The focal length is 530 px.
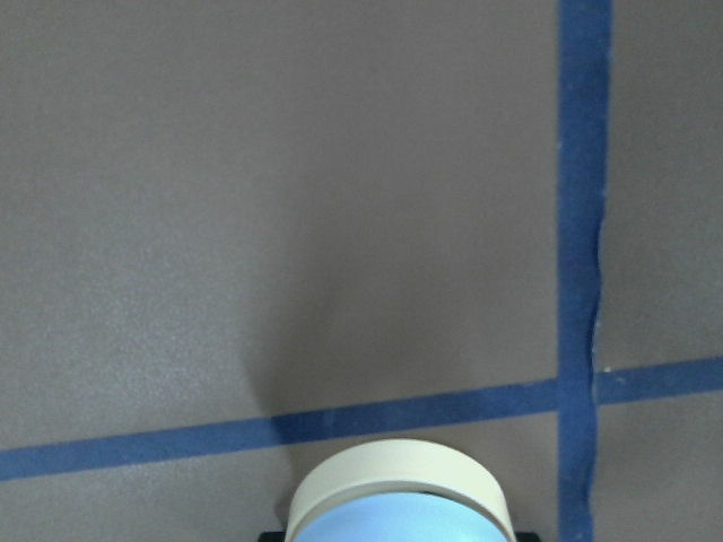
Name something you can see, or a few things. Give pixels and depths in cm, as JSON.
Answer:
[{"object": "bell", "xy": [395, 507], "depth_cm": 12.1}]

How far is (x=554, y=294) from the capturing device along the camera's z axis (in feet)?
0.42

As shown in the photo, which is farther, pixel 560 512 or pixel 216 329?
pixel 560 512

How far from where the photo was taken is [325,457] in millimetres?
153

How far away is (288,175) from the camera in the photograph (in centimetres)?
11.6

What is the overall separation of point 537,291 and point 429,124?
48 millimetres

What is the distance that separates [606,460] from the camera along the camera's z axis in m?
0.15

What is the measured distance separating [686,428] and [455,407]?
0.215ft

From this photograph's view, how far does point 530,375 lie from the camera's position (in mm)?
139

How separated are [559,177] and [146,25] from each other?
0.09 meters

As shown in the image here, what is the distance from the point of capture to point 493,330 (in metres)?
0.13

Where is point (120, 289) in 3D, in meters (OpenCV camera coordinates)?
(-0.060, 0.004, 0.129)

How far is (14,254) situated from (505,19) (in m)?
0.12

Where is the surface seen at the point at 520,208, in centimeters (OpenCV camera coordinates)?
(3.6, -1.5, 11.9)

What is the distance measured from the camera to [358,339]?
0.438ft

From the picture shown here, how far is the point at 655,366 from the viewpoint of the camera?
0.14m

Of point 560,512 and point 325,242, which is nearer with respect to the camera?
point 325,242

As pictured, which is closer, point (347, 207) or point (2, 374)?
point (347, 207)
